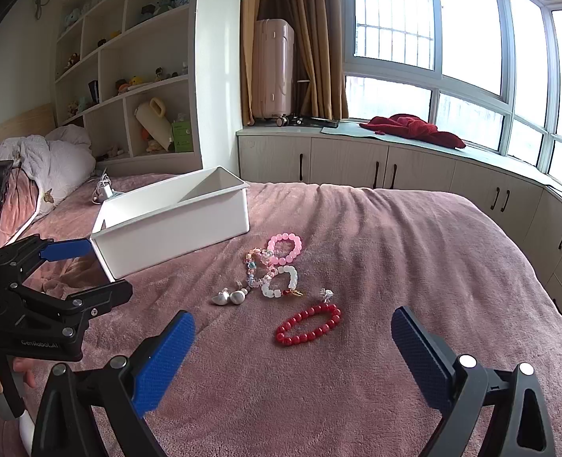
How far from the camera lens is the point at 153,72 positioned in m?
0.809

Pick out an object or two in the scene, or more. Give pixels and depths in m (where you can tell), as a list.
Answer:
- empty white box (175, 230): 0.388 m
- red bead bracelet (309, 324)
- pink bead bracelet (285, 248)
- multicolour bead bracelet (257, 266)
- blanket-covered bed (373, 234): 0.409 m
- white bead bracelet (280, 282)

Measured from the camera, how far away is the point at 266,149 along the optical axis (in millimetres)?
1119

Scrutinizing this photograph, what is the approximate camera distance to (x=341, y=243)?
1.300ft

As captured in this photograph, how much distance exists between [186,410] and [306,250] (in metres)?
0.306

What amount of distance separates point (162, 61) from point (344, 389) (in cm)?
120.8

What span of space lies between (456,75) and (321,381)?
6.377ft

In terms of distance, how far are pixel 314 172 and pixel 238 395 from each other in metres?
1.041

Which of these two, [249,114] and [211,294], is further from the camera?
[249,114]

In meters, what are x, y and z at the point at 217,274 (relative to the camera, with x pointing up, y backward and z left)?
(-0.070, -0.363, 0.098)

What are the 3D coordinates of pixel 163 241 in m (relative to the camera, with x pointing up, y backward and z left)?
(-0.020, -0.384, 0.202)

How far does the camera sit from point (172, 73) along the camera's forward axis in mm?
804

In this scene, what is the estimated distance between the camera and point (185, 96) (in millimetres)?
797

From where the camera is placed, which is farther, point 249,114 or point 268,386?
point 249,114

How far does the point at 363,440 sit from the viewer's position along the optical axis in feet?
0.434

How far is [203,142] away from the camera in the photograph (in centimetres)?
83.2

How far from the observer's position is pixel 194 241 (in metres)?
0.419
